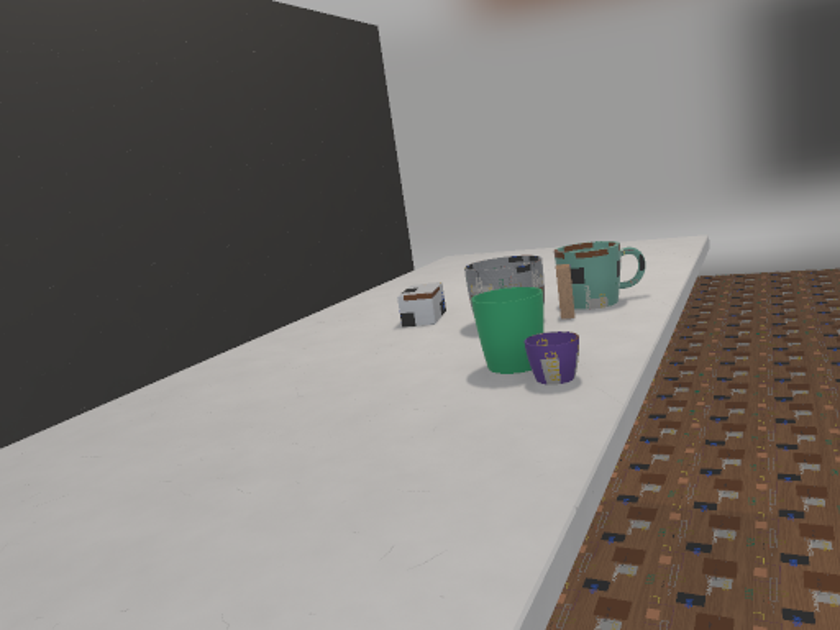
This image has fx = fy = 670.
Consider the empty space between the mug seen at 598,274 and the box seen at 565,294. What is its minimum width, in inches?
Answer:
around 0.6 in
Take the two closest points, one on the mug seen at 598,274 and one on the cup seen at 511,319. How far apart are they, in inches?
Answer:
around 7.7 in
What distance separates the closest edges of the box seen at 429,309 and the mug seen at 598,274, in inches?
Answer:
around 7.0 in
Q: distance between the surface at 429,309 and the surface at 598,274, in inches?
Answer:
around 9.4 in
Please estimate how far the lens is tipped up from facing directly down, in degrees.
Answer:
around 78°
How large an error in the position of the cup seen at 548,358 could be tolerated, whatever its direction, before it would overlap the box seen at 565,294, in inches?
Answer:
around 8.3 in
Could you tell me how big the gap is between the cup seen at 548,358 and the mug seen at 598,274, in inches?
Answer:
around 9.9 in
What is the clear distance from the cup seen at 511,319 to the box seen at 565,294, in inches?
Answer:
around 6.0 in
